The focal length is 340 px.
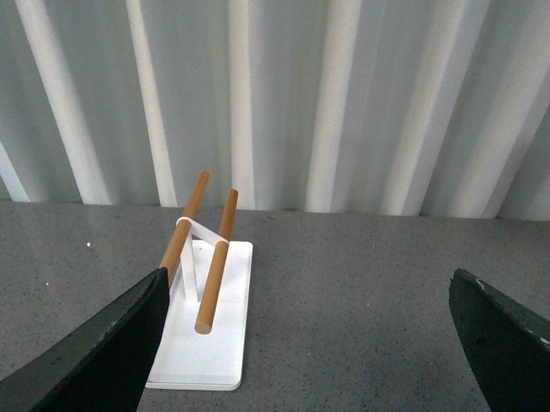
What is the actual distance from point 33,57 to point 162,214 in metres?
0.329

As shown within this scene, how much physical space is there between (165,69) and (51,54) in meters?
0.170

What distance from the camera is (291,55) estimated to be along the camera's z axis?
1.798 feet

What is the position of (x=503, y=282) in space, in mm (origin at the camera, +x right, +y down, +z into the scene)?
(356, 112, 529)

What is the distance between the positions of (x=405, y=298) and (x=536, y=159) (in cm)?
42.3

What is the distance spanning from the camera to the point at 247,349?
16.07 inches

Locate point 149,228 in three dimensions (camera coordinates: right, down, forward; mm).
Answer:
(-224, 32, 612)

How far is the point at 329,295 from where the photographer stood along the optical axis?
489 millimetres

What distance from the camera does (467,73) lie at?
0.576 m

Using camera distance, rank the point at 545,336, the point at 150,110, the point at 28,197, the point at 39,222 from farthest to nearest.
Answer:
the point at 28,197 > the point at 39,222 > the point at 150,110 > the point at 545,336

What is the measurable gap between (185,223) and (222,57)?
317mm

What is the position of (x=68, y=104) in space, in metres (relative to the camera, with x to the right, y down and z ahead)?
(-0.340, -0.176, 0.560)

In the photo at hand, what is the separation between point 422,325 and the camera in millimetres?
451

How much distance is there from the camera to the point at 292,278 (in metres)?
0.518

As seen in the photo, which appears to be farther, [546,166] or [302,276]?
[546,166]

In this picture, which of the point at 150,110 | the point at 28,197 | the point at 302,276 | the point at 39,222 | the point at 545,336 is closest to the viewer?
the point at 545,336

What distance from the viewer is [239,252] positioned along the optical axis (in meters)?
0.561

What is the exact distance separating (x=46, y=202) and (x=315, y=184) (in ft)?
1.800

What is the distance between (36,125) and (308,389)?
647mm

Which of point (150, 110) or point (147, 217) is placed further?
point (147, 217)

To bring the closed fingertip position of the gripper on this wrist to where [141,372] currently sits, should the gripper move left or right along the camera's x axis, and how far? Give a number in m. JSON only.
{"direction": "left", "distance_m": 0.042}

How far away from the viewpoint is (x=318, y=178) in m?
0.646

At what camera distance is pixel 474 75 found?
579 mm

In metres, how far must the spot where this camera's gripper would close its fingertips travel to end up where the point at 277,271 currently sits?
0.432

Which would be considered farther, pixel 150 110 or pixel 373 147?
pixel 373 147

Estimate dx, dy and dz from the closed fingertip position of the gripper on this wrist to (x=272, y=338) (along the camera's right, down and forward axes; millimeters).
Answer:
(-11, 136, 321)

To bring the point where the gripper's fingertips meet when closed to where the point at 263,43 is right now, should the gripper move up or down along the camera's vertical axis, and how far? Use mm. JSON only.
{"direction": "up", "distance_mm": 273}
